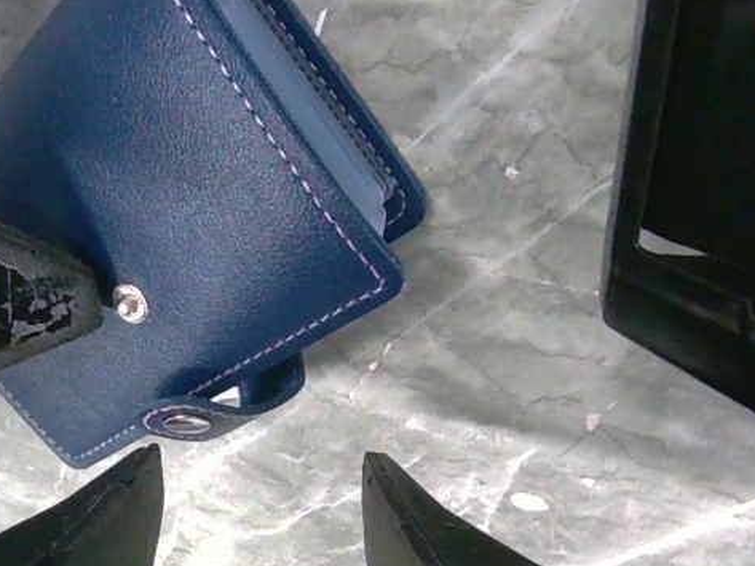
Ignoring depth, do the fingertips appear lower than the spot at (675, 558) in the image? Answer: No.
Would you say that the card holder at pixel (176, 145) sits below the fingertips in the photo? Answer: No.
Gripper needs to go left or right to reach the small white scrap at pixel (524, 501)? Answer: Looks like right.
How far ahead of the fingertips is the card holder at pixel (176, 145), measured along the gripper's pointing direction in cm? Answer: The card holder at pixel (176, 145) is 2.2 cm ahead.
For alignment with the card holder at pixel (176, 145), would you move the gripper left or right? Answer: Left for the card holder at pixel (176, 145).
